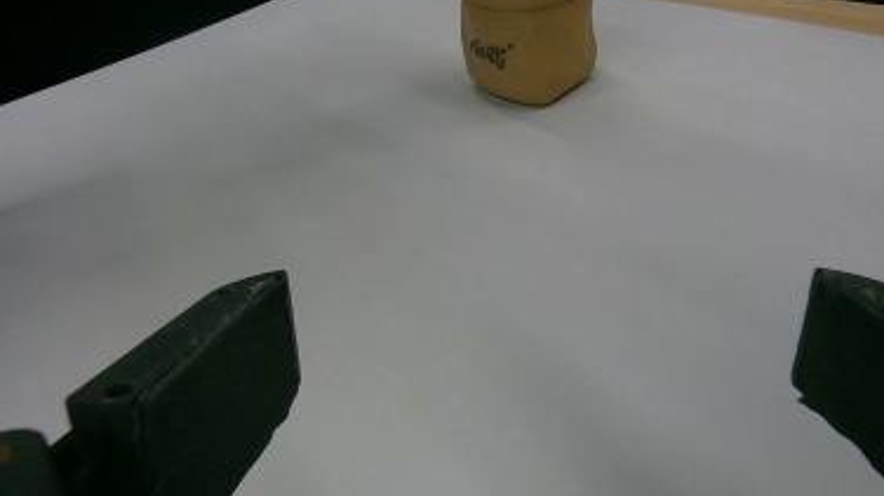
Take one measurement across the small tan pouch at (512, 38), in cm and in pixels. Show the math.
Real size ≈ 7.9 cm
Opposite edges: (461, 38), (593, 38)
Size in the image = 593 - 461 = 132 px
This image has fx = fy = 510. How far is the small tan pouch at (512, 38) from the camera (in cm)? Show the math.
Distance from the camera = focal length · real size / size in the image = 510 · 7.9 / 132 = 30.5 cm
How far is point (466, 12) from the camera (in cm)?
30.0
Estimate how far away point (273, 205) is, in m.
0.282
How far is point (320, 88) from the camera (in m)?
0.385
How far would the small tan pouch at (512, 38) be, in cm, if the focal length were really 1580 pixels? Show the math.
Distance from the camera = focal length · real size / size in the image = 1580 · 7.9 / 132 = 94.6 cm
